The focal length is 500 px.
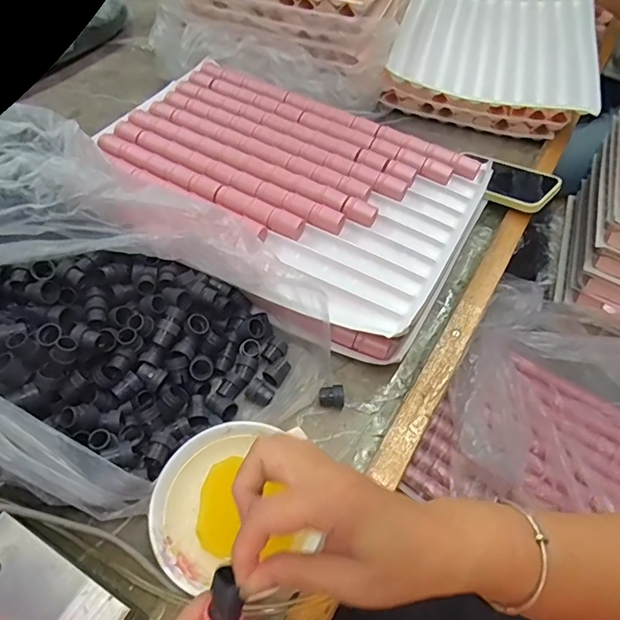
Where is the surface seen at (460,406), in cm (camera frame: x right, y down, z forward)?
(21.4, 13.7, 70.3)

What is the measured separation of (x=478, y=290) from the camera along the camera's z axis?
21.66 inches

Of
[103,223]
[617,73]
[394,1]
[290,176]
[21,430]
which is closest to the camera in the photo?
[21,430]

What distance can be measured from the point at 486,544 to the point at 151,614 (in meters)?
0.253

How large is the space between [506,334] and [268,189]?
429 millimetres

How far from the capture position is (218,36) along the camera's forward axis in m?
0.719

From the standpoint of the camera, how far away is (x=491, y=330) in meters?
0.752

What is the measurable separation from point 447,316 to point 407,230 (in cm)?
10.4

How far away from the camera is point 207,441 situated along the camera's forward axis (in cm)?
42.0

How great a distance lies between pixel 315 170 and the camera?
0.577 meters

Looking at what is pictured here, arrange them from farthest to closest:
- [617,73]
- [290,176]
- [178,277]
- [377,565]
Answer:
[617,73] → [290,176] → [178,277] → [377,565]

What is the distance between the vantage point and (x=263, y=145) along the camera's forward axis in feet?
1.971

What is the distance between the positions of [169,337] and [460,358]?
0.284 metres

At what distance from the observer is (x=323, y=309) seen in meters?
0.459

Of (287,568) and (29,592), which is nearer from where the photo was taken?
(287,568)

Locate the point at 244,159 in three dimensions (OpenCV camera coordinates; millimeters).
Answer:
(-77, -177, 584)

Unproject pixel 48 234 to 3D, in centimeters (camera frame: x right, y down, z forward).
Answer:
(-22.7, -6.6, 43.1)

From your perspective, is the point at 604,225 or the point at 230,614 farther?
the point at 604,225

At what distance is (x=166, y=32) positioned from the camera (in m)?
0.758

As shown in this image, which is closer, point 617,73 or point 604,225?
point 604,225

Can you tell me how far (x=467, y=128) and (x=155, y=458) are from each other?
664 mm

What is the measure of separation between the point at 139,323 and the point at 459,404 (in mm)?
461

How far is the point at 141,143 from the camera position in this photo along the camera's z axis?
1.953ft
